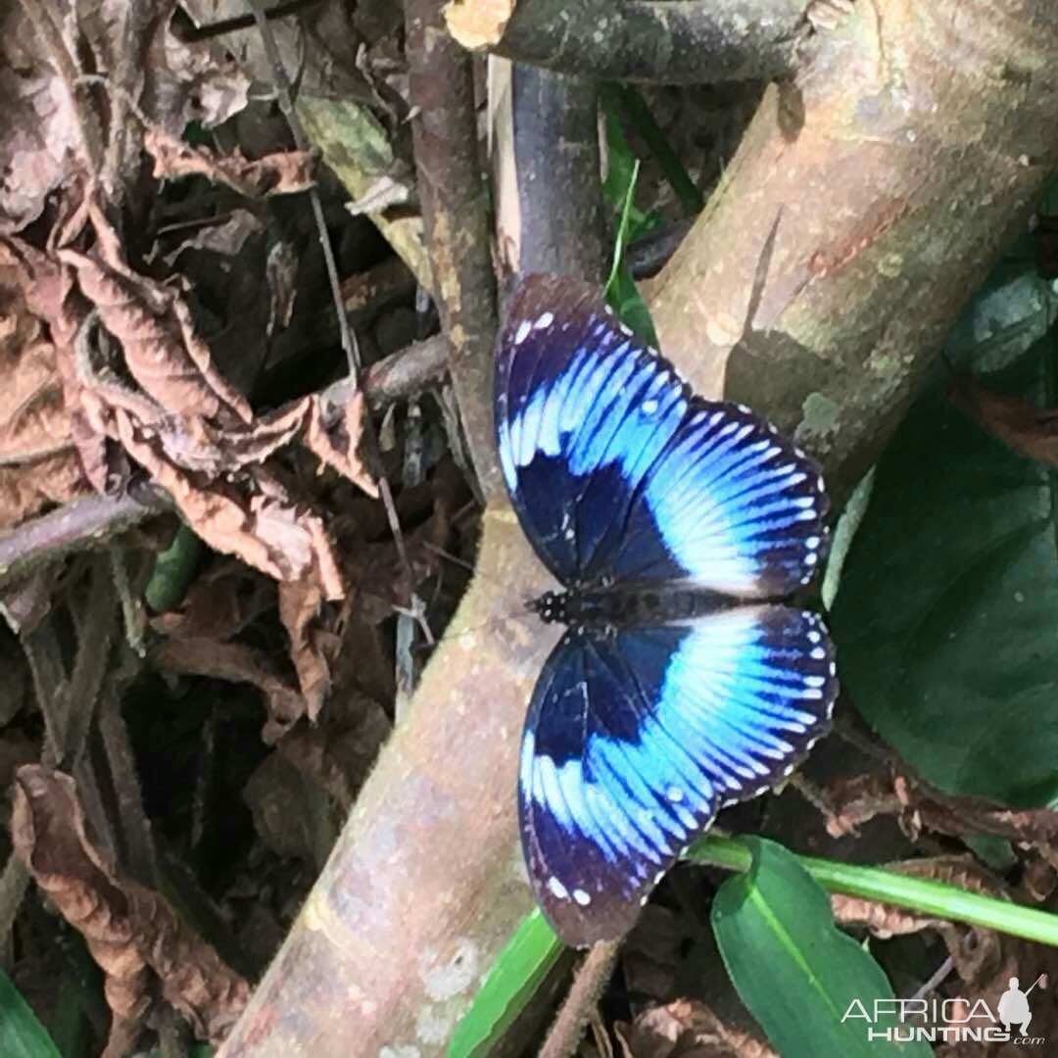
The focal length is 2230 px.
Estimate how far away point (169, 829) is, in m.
0.364
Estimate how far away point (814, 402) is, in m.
0.264
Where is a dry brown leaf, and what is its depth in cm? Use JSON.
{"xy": [118, 917], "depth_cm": 30.8}
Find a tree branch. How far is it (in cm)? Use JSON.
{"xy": [545, 171], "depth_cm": 26.9}
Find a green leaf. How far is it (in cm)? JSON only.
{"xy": [625, 230], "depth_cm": 26.1}
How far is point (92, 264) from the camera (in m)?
0.288
